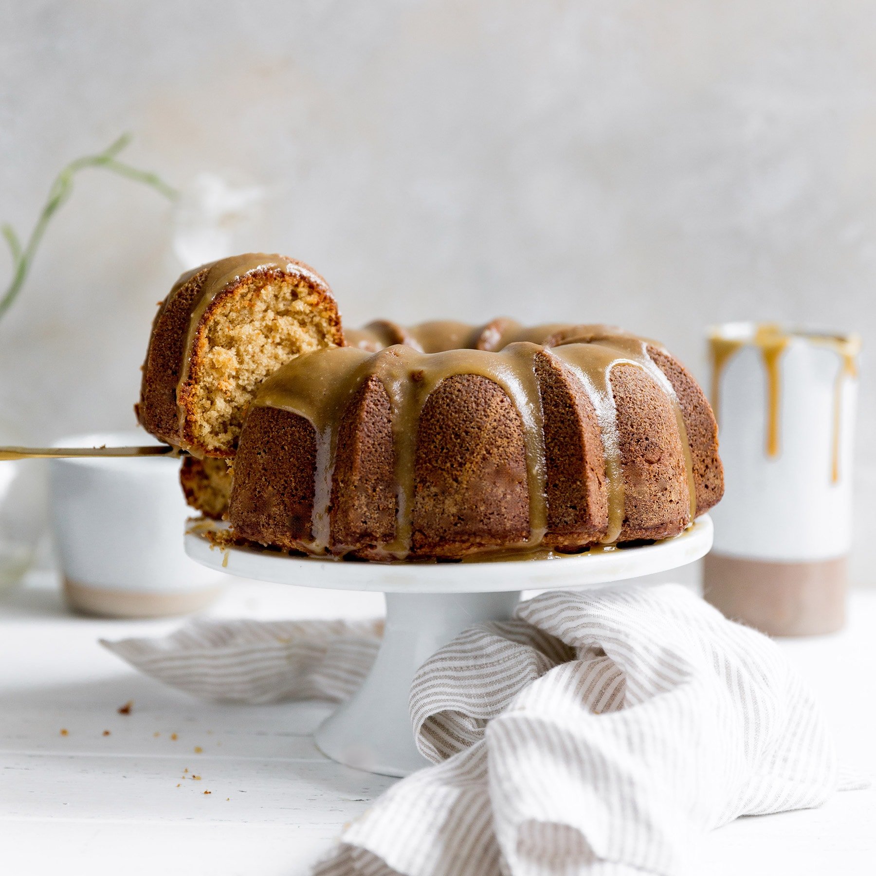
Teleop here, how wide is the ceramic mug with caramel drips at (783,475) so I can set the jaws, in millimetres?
roughly 78 mm
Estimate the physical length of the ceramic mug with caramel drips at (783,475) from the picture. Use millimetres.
It's about 192 mm long.
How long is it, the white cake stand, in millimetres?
I'd guess 251 mm.
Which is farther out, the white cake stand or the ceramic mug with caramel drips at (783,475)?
The ceramic mug with caramel drips lies farther out.
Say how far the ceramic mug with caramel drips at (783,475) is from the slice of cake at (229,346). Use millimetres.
Close to 390 mm.
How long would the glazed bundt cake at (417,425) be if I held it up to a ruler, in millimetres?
around 272 mm
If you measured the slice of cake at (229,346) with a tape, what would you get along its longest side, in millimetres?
I make the slice of cake at (229,346) about 110 mm.
